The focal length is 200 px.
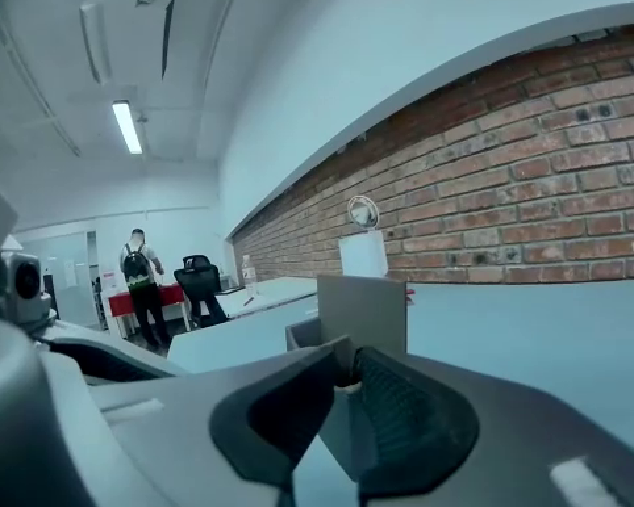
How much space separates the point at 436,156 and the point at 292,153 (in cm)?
78.6

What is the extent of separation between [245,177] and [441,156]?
1.85 meters

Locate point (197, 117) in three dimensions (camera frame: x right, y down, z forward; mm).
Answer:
(-1738, -1898, 2329)

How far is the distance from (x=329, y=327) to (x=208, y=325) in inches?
82.33

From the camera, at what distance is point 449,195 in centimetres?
53.2

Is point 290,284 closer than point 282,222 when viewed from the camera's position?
Yes

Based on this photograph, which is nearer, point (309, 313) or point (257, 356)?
point (257, 356)

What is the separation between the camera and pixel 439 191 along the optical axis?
1.826ft

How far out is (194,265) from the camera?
5.884ft

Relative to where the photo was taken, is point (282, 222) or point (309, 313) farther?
point (282, 222)

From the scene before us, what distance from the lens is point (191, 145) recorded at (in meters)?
2.94

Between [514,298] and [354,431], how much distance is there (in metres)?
0.47

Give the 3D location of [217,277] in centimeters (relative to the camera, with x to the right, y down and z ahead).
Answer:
(-97.3, 23.5, 187.1)

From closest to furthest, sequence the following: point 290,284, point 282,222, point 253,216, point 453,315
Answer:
1. point 453,315
2. point 290,284
3. point 282,222
4. point 253,216

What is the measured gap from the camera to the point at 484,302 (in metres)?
0.36

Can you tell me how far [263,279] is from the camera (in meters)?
2.29

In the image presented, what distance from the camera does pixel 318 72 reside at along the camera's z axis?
0.79m

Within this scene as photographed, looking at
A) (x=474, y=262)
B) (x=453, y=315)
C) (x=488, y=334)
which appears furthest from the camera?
(x=474, y=262)

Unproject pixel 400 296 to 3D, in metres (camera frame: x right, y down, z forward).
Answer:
(0.062, 0.032, 0.138)

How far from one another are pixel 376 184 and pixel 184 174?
3.89 metres

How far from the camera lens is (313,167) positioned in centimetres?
114.8

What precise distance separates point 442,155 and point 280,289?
99.6 cm

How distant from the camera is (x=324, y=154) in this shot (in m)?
0.92
